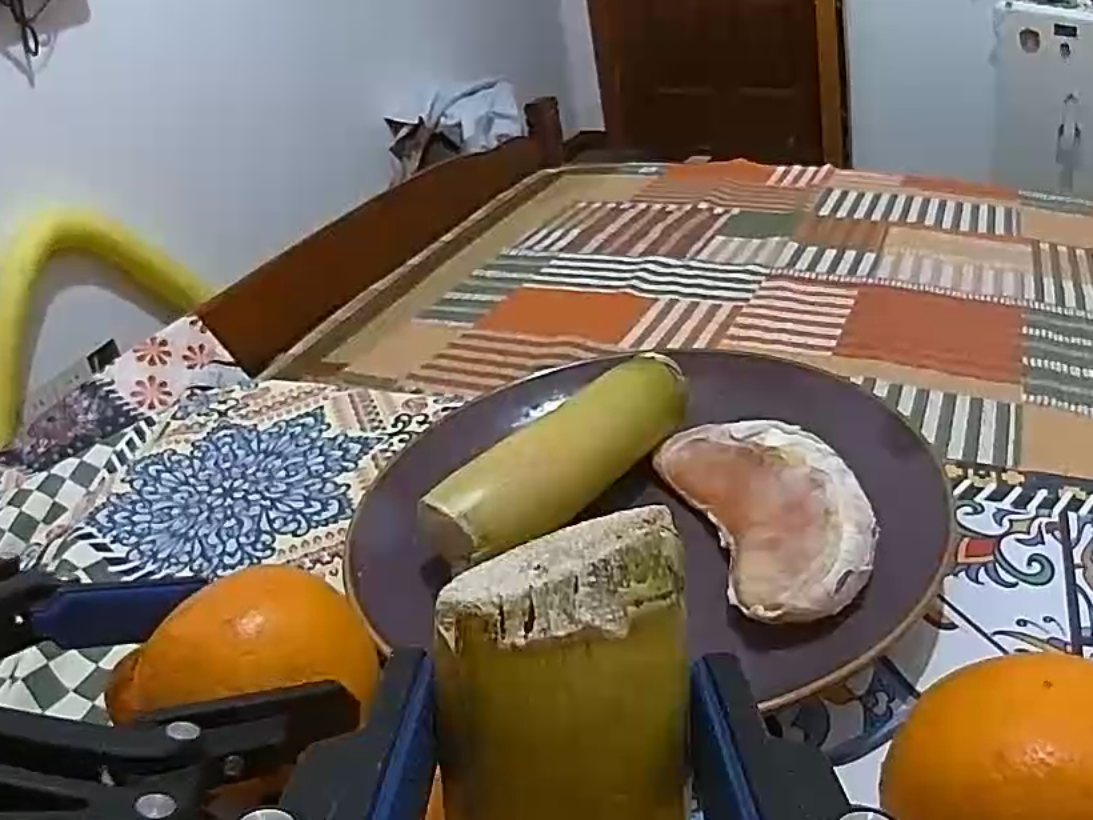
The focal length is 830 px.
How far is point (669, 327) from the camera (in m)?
0.830
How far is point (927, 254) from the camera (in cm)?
89.9
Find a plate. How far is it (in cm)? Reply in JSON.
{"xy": [391, 570], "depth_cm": 26.2}
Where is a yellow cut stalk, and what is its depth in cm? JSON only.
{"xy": [524, 486], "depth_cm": 25.2}
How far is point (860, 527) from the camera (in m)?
0.220
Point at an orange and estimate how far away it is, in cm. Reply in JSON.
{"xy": [1028, 762], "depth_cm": 13.1}
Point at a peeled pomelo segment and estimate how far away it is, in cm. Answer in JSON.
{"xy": [791, 515], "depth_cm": 23.4}
